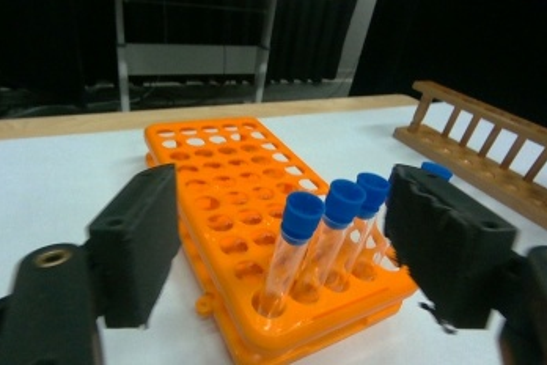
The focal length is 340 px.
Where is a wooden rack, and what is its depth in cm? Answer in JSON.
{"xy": [539, 203], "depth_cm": 38.2}
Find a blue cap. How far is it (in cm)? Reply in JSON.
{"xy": [370, 181], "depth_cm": 16.7}
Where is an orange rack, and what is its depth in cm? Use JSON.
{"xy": [241, 170], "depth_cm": 29.0}
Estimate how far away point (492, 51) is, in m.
1.028
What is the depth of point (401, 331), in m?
0.236
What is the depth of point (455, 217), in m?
0.071
